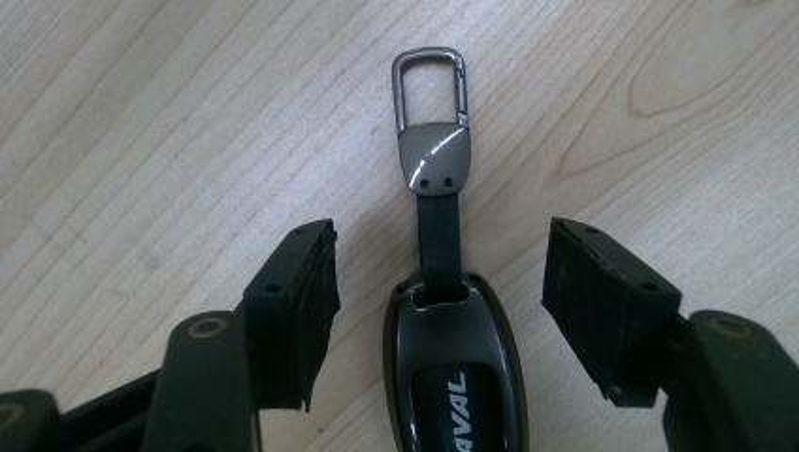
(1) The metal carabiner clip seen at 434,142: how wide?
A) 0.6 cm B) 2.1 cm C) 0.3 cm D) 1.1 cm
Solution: B) 2.1 cm
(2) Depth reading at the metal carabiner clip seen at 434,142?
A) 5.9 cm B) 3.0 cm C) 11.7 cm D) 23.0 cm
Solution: C) 11.7 cm
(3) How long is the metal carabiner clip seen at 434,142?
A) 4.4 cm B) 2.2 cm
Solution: A) 4.4 cm
